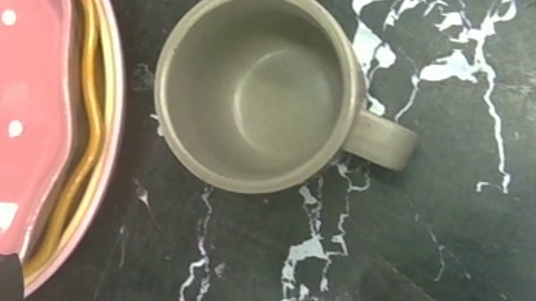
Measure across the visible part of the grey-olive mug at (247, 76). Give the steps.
Physical span ~ 6.7 cm
Opposite edges: (197, 4), (315, 174)
Apparent span = sqrt((315 - 197)**2 + (174 - 4)**2) = 207 px
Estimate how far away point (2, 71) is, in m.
0.26
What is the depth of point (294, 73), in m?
0.25
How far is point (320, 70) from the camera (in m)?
0.24
